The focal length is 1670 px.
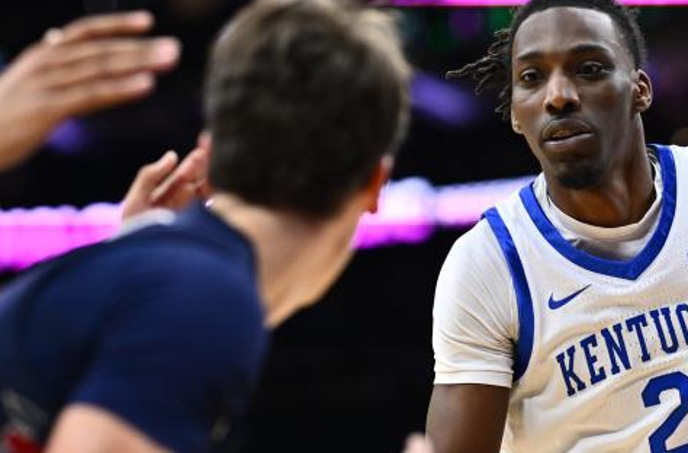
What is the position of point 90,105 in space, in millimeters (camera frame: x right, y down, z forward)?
(-400, -191, 2702)

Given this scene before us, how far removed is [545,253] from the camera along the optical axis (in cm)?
442

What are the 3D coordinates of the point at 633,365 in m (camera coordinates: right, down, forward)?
(0.74, 0.35, 4.23)

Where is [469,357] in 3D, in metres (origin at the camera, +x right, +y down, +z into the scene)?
(0.32, 0.34, 4.30)

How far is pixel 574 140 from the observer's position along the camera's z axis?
4.45 metres

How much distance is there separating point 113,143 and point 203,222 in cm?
2381

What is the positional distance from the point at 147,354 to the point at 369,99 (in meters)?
0.58

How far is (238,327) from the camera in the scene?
2416mm

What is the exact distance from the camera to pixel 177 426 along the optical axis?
2.34 m

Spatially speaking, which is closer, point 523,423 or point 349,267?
point 523,423

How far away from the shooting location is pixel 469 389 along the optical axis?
4.27m

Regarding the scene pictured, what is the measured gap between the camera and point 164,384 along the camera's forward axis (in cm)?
234

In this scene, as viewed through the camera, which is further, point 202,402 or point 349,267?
point 349,267

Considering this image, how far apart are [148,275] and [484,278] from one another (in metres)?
2.05

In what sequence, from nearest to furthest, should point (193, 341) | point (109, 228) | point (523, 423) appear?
point (193, 341) → point (523, 423) → point (109, 228)

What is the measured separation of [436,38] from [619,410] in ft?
66.7

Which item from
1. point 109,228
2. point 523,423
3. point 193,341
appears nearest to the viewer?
point 193,341

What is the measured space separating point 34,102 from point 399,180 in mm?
22517

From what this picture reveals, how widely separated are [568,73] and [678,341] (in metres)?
0.80

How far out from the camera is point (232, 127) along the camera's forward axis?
8.73ft

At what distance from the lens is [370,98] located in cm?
265

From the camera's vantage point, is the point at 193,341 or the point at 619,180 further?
the point at 619,180

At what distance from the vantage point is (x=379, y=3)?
3.17 metres
